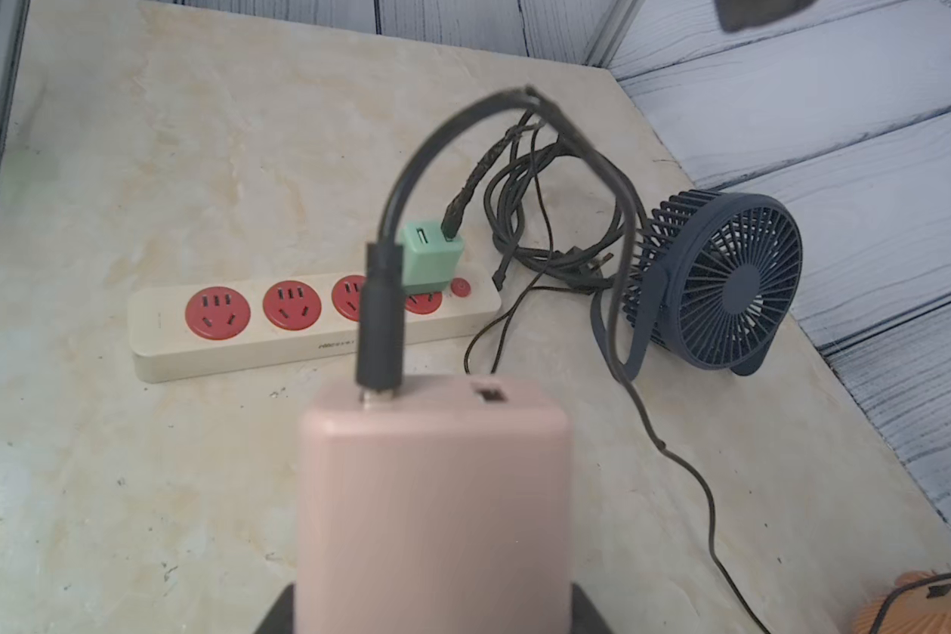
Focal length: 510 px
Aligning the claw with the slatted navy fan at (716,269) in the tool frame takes 199 mm right and 56 mm down.
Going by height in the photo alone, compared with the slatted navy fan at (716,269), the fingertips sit lower.
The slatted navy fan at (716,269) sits 365 mm from the camera.
